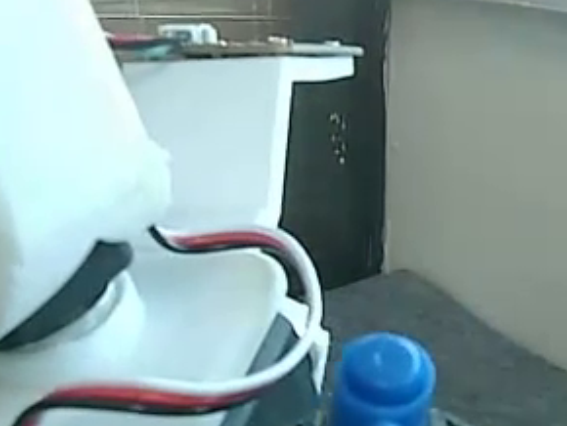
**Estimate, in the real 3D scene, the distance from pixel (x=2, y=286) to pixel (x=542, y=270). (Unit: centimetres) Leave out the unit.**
55.1

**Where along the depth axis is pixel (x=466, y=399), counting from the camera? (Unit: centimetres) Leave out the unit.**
56.6

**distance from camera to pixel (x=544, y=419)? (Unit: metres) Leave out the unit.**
0.539

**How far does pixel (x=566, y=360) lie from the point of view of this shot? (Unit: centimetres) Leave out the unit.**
60.6

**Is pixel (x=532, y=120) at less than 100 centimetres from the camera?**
Yes

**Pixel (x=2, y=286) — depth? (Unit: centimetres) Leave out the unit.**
10.9

